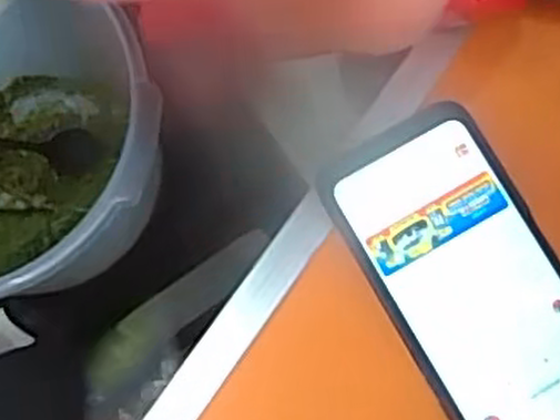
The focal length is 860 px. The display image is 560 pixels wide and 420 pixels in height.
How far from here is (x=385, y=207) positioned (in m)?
0.38

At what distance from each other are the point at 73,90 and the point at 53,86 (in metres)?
0.02

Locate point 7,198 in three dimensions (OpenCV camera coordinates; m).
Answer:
(-0.226, -0.010, 0.732)

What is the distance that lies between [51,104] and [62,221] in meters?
0.12

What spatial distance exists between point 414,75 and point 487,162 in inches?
2.37

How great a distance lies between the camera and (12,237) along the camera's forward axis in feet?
2.34

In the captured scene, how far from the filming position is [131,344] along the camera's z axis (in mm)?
534

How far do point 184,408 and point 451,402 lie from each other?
11.6cm

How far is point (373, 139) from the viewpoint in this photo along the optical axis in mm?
395

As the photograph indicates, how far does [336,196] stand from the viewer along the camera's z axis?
0.38m

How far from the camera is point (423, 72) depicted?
1.349 feet

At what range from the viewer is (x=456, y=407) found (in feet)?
1.19

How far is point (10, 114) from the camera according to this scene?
0.78 m

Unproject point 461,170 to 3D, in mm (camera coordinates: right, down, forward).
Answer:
(83, -18, 381)

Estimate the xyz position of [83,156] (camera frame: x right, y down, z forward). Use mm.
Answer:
(-166, -46, 746)

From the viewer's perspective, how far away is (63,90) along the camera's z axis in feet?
2.58
